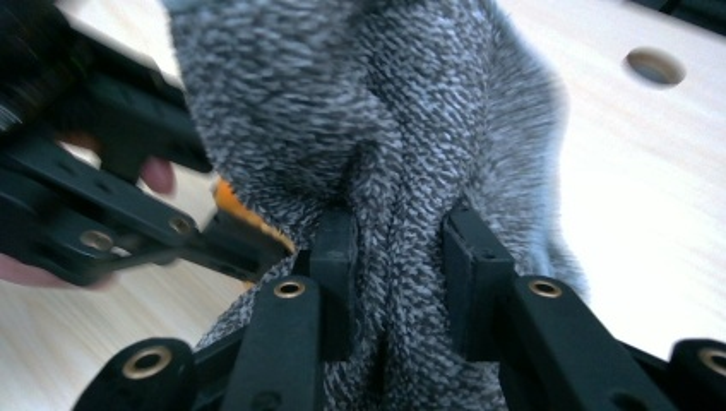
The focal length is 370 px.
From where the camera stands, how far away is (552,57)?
33.8 centimetres

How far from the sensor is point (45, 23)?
0.121 metres

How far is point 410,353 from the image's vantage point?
0.081 meters

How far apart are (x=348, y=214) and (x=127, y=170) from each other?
11.8cm

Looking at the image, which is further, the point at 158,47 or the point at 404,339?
the point at 158,47

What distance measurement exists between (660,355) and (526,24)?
302 mm

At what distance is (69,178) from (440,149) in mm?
110

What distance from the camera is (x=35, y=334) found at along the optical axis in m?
0.207

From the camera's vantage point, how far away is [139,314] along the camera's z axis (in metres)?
0.214

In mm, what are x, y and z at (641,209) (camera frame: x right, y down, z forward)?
(196, 3, 259)

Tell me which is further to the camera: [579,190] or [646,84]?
[646,84]

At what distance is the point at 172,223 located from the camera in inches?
4.77

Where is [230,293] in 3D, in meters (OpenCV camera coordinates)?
(-0.079, 0.053, 0.222)

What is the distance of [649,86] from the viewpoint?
1.056ft

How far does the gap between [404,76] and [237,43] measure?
38mm

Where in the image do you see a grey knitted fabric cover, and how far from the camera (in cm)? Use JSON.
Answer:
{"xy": [386, 120], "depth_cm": 8.2}

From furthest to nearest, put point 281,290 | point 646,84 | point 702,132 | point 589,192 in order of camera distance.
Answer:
point 646,84
point 702,132
point 589,192
point 281,290

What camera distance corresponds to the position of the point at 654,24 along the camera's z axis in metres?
0.367
